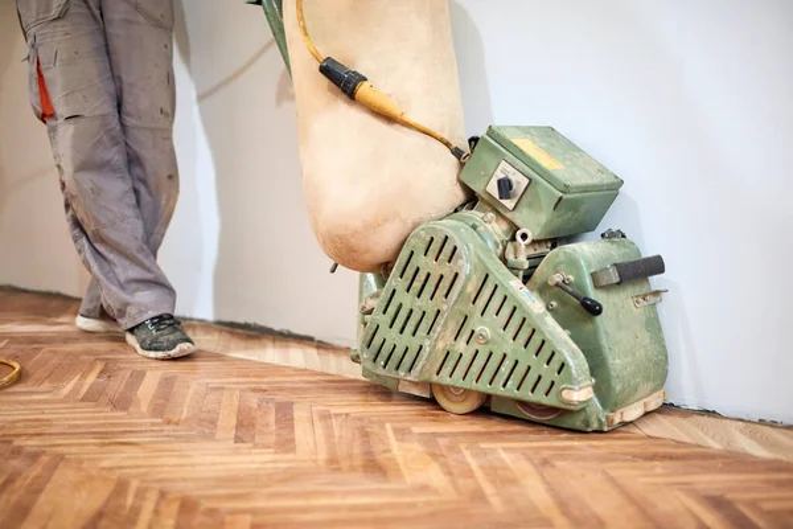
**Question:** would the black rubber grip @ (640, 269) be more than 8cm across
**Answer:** no

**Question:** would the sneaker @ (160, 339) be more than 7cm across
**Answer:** yes

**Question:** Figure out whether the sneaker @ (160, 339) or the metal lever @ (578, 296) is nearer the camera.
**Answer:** the metal lever

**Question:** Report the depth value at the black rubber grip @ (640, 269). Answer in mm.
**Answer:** 2236mm

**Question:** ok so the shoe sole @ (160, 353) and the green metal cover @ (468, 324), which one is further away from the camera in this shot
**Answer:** the shoe sole

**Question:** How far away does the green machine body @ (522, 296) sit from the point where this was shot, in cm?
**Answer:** 215.2cm

